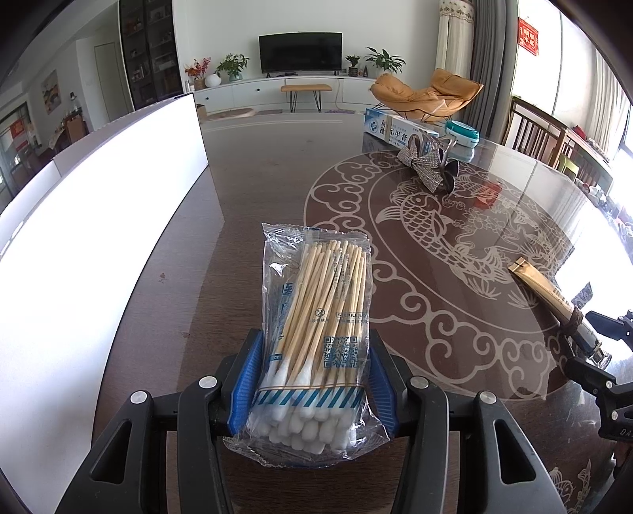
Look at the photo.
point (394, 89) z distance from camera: 148.9 centimeters
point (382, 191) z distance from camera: 22.1 centimeters
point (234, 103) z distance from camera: 215.7 centimeters
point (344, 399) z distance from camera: 8.3 centimeters
